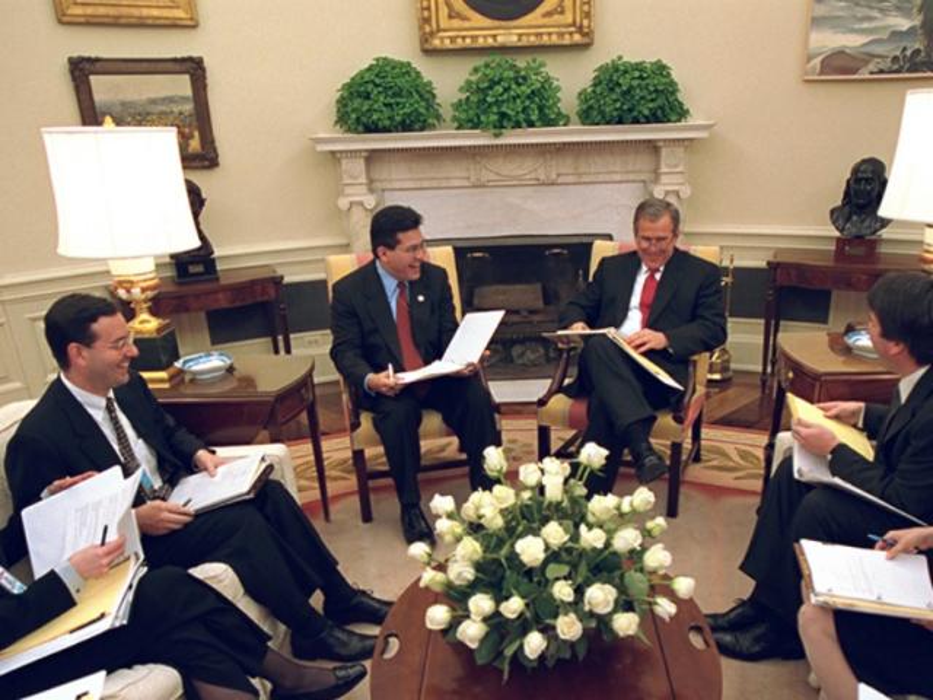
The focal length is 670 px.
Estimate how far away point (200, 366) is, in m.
2.49
